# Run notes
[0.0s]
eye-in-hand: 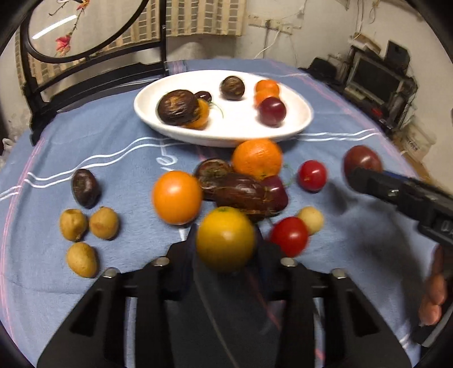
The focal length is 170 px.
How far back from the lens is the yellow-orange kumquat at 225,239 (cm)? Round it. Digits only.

9

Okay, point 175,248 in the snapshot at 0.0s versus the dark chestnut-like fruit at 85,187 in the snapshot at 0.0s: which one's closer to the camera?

point 175,248 in the snapshot at 0.0s

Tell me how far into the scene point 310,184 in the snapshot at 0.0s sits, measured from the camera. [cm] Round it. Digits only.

15

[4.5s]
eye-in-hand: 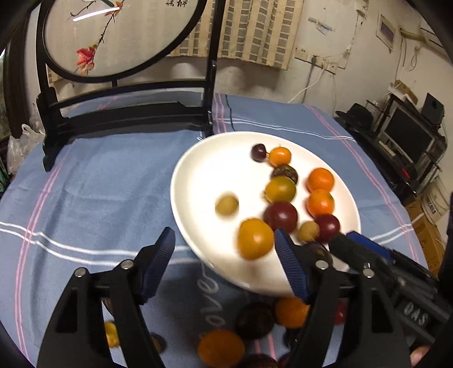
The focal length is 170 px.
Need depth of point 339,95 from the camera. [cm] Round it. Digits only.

92

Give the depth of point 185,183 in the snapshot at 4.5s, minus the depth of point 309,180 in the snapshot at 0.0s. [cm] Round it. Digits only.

6

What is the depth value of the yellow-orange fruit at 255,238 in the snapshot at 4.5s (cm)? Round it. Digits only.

15

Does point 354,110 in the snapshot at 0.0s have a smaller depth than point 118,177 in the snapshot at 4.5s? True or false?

false

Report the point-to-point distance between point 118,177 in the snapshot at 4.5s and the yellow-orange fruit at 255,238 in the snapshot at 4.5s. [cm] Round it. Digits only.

20

